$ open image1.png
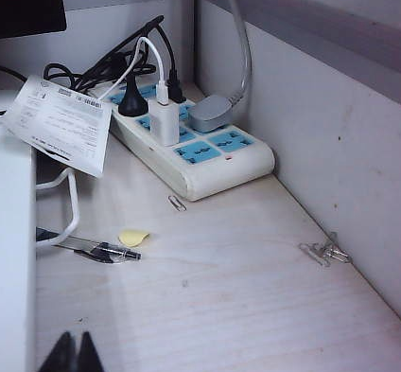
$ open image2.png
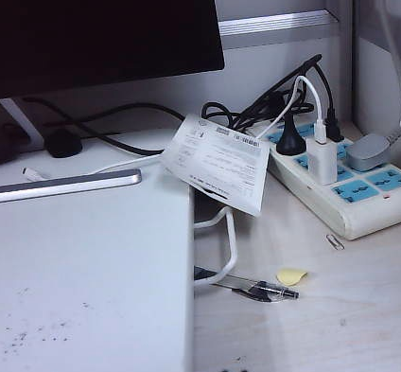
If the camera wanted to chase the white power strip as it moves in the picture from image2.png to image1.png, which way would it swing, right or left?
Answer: Left
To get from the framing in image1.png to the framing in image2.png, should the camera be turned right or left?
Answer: Left
